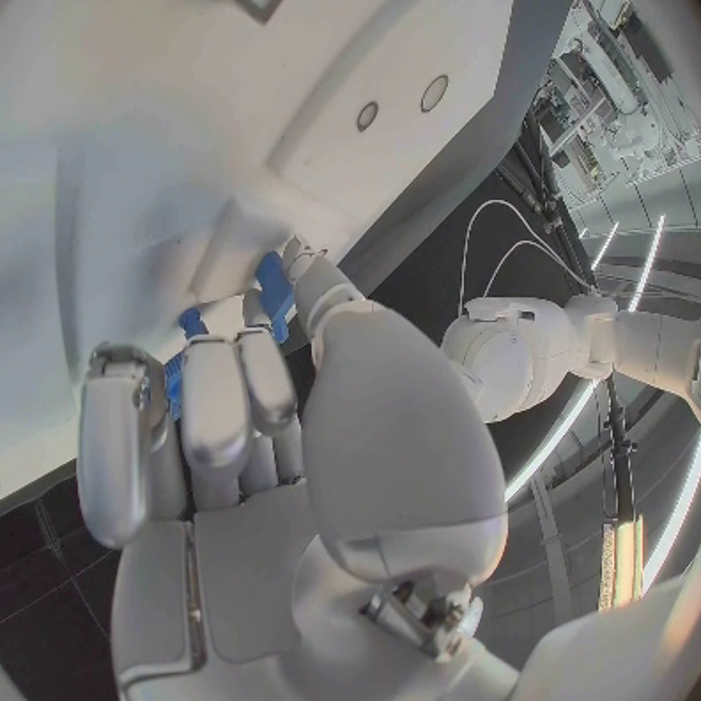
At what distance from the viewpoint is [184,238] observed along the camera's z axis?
0.08 metres

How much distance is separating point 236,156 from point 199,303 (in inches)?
3.12

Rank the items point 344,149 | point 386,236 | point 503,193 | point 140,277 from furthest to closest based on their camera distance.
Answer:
point 503,193
point 386,236
point 344,149
point 140,277

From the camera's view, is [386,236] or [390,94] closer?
[390,94]

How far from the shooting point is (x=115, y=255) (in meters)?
0.06

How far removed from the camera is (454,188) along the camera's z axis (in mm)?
358

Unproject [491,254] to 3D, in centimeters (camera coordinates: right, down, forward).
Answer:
(37.6, -19.8, 55.9)

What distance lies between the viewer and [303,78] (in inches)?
2.47

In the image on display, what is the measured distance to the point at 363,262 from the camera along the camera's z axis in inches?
13.29

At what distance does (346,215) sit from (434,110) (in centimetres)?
8.6

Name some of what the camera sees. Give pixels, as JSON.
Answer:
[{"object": "board", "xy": [167, 78]}]

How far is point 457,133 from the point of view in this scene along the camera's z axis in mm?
185

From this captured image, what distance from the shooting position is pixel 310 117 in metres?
0.07

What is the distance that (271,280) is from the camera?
0.400 ft

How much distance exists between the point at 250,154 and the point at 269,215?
0.102ft

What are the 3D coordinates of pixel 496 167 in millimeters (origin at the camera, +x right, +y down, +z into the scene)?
(401, -379, 505)

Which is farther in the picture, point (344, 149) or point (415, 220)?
point (415, 220)

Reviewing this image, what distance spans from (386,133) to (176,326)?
0.502 ft
